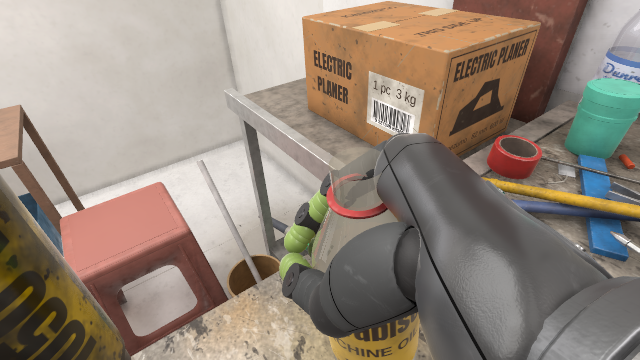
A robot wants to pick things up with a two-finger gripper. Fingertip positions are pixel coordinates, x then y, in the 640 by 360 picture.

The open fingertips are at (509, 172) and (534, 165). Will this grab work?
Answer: No

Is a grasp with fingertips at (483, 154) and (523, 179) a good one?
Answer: Yes

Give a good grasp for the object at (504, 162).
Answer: [[480, 154], [545, 171]]

